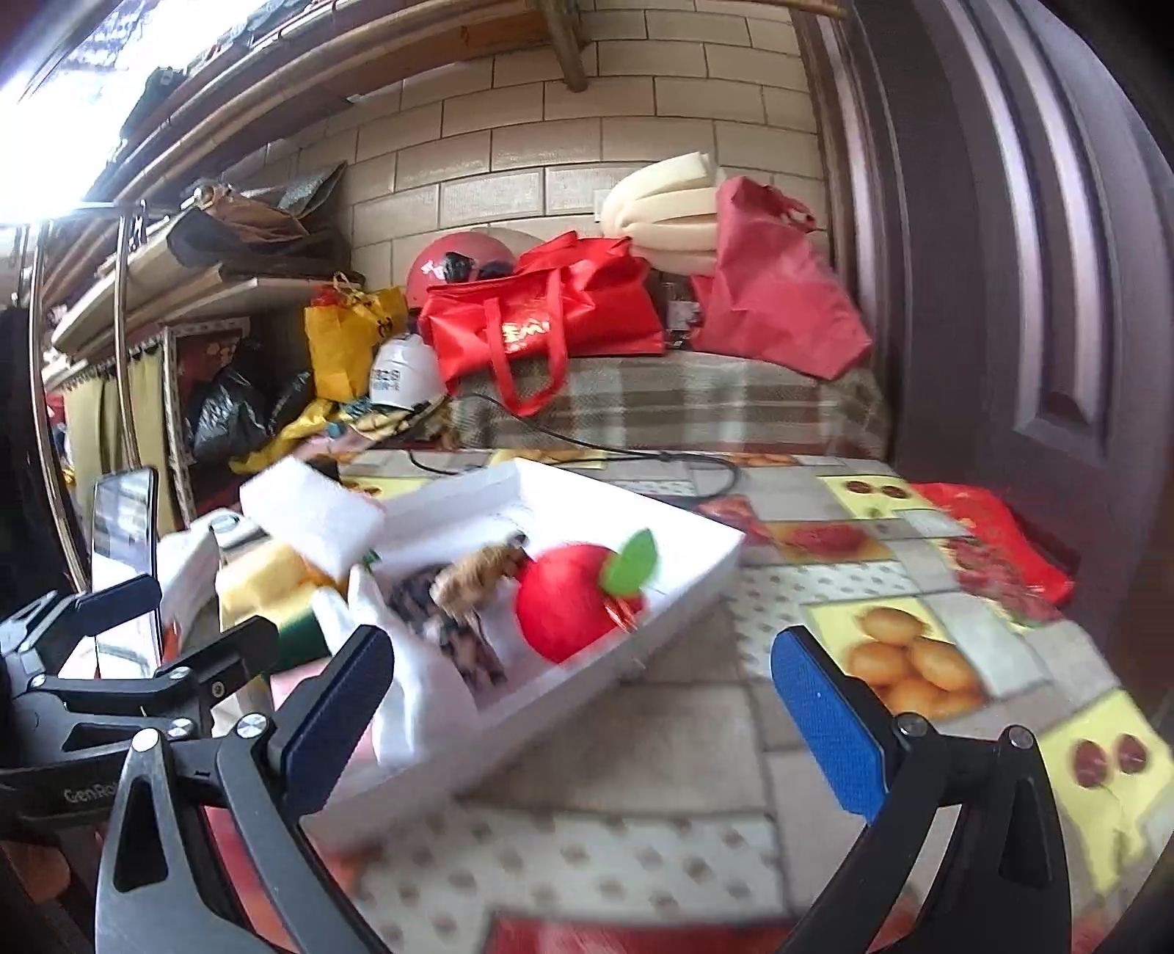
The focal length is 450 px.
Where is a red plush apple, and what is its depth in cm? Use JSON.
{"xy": [577, 591], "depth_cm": 21.2}
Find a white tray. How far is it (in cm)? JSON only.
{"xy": [442, 521], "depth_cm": 40.2}
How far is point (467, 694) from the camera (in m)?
0.167
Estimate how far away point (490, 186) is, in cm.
90.3
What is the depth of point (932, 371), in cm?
56.8
